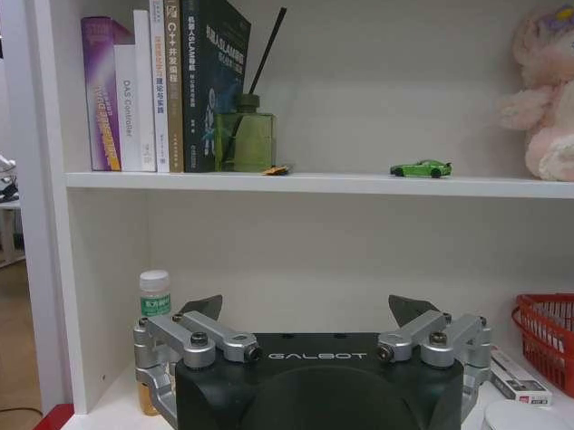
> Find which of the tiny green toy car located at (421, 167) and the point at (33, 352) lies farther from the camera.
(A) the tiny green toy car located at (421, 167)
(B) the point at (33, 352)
B
